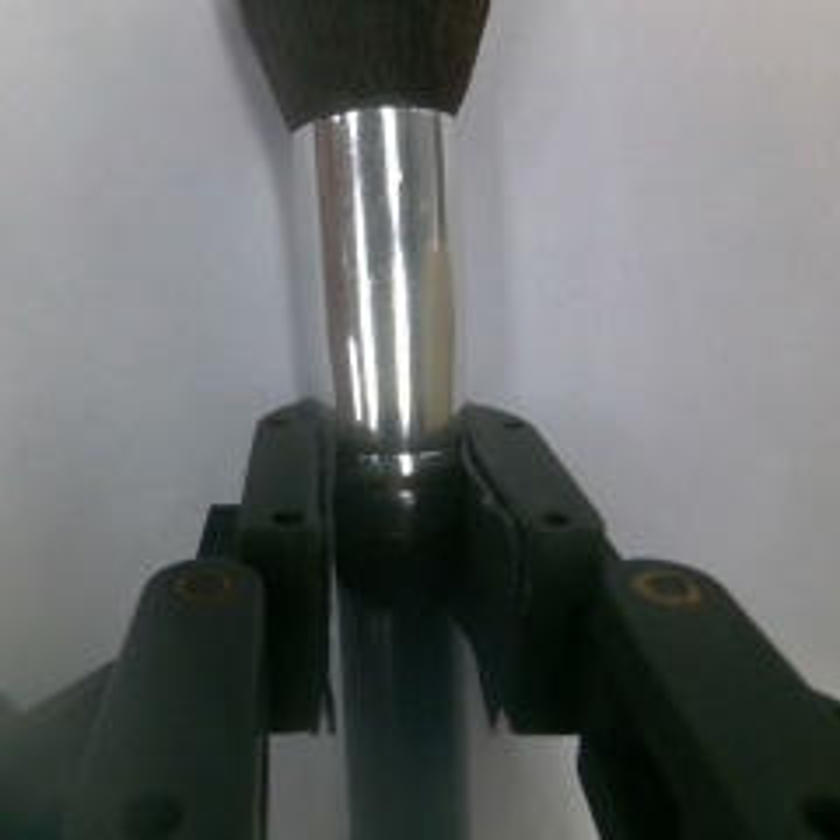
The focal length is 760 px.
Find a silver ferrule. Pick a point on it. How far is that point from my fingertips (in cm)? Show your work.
Where the fingertips would meet: pixel (380, 462), depth ~ 11.2 cm
Silver ferrule: pixel (376, 176), depth ~ 7.9 cm
Ahead = object depth - fingertip depth = 7.9 - 11.2 = -3.3 cm
Right of the fingertips ~ -0.3 cm
Down from the fingertips ~ -3.2 cm
Distance = sqrt(ahead**2 + right**2 + down**2) = sqrt((-3.3)**2 + (-0.3)**2 + (-3.2)**2) = 4.6 cm
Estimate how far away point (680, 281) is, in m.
0.11
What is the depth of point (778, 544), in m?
0.11
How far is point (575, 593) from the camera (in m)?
0.07
